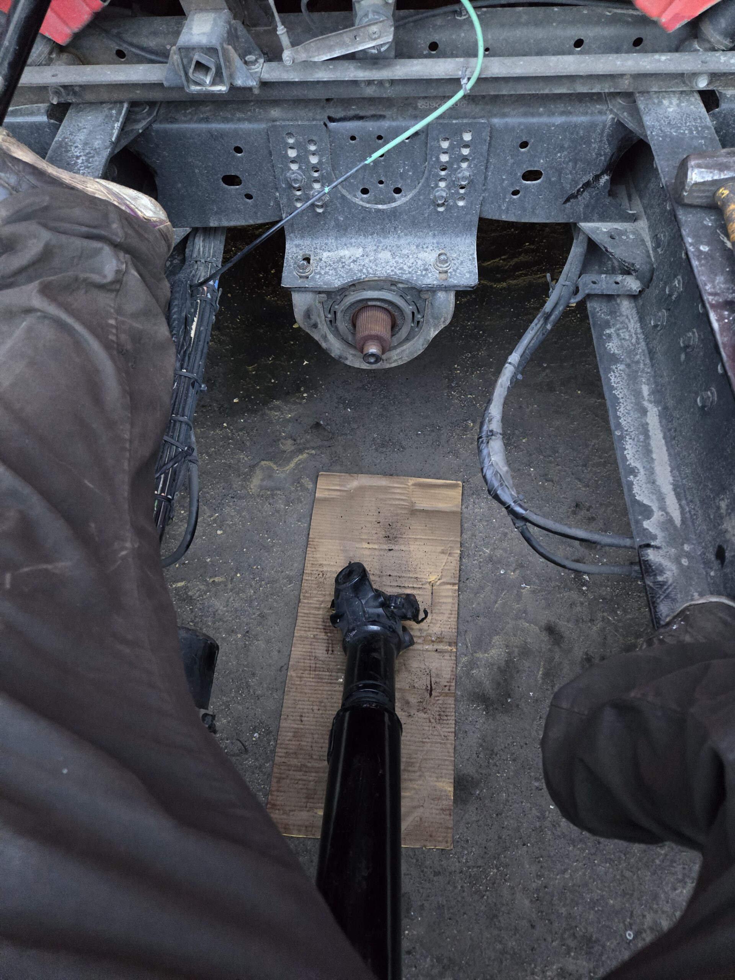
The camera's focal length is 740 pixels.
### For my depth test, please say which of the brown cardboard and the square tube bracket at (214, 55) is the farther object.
The brown cardboard.

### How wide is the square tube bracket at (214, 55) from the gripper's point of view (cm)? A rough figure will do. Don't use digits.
Fourteen centimetres.

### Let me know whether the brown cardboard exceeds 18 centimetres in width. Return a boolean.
True

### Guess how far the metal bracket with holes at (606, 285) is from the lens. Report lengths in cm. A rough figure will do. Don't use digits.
One hundred twenty-six centimetres.

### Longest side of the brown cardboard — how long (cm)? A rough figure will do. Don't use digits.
Eighty centimetres.

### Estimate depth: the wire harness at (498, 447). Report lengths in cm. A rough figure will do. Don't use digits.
One hundred sixteen centimetres.

